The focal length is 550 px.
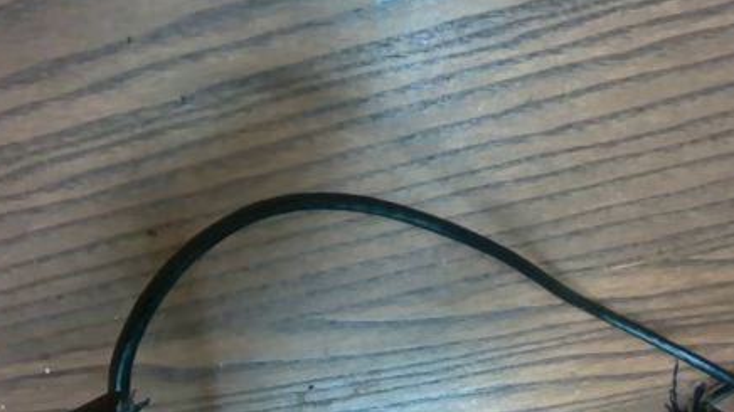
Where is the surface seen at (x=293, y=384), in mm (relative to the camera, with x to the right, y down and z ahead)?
(-25, 63, 192)

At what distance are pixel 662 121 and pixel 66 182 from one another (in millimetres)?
195

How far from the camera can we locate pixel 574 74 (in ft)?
0.58

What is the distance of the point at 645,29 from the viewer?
0.579 feet

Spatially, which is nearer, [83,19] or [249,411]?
[83,19]

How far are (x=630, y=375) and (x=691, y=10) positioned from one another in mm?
133

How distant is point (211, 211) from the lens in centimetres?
17.9

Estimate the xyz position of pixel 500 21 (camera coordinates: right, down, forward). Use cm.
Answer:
(4.3, -5.9, 17.3)

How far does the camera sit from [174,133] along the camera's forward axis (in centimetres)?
17.4

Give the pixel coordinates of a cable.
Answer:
(381,209)

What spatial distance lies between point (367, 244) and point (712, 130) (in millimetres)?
128

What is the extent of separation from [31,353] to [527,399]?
0.17m

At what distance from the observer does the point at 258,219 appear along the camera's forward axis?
180 millimetres

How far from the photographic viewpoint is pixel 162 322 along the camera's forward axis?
0.18 metres

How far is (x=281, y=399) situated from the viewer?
19.3 cm

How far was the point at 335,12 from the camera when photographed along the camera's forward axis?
170 millimetres

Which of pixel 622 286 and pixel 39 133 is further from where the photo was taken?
pixel 622 286
